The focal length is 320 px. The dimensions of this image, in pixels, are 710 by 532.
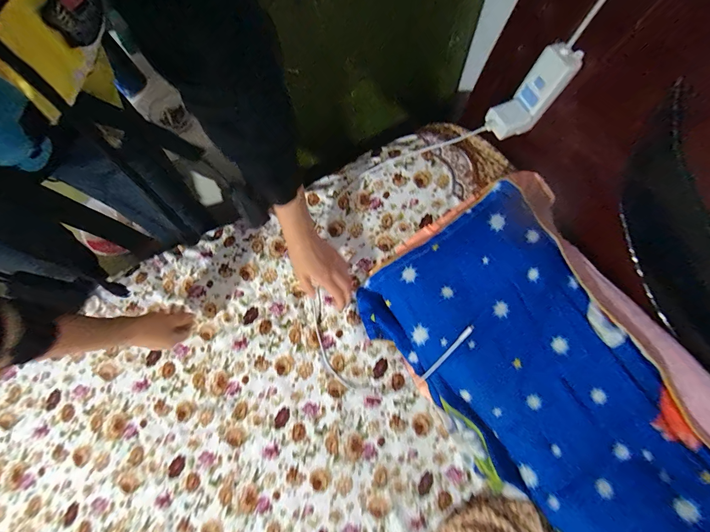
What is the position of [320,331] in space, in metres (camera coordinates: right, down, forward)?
(-0.066, 0.124, 0.599)

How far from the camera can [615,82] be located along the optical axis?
0.430 m

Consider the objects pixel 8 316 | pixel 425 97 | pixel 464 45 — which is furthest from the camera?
pixel 425 97

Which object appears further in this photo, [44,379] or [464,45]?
[464,45]

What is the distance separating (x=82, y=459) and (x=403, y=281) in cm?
65.6

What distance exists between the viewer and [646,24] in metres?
0.490

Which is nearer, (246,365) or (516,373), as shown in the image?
(516,373)

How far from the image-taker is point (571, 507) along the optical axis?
452mm

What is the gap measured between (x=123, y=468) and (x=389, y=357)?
0.509m

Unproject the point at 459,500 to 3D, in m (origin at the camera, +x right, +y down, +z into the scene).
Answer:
(0.172, 0.386, 0.519)

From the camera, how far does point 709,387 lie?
0.432m

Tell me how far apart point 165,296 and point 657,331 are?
2.743ft

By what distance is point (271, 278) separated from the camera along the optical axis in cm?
63.6

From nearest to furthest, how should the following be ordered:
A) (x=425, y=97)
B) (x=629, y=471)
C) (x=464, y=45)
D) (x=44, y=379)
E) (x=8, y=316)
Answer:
(x=8, y=316), (x=629, y=471), (x=44, y=379), (x=464, y=45), (x=425, y=97)

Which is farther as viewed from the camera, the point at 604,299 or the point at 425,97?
the point at 425,97

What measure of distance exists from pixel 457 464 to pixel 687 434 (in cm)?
31.6

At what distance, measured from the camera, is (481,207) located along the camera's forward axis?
1.872ft

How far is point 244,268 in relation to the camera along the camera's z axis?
63.0 cm

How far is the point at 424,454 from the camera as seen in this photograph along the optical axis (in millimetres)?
544

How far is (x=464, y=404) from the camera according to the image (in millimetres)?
535

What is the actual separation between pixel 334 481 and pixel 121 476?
0.373 metres

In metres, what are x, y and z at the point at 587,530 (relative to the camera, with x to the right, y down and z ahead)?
(0.323, 0.369, 0.439)

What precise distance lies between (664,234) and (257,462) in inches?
28.62
